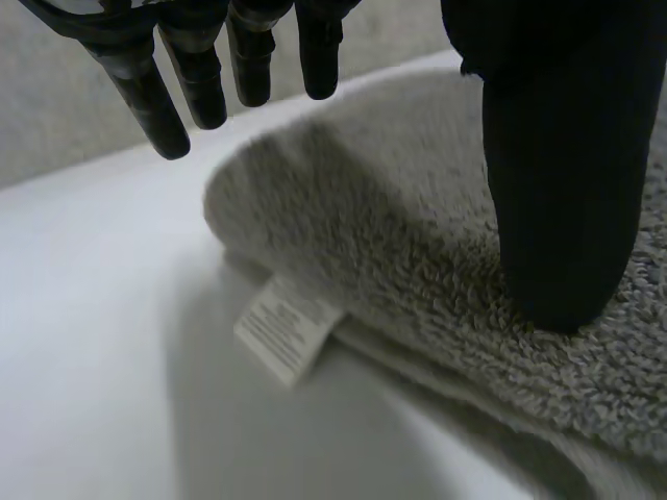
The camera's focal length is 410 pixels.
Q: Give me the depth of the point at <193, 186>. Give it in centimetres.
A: 49.8 cm
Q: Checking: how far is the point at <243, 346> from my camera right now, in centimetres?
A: 33.4 cm
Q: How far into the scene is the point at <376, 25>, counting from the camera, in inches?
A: 26.3 in
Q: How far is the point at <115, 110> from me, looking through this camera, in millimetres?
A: 574 mm
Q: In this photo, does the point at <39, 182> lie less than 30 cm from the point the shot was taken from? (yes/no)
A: no
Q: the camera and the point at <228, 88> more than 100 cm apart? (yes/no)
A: no
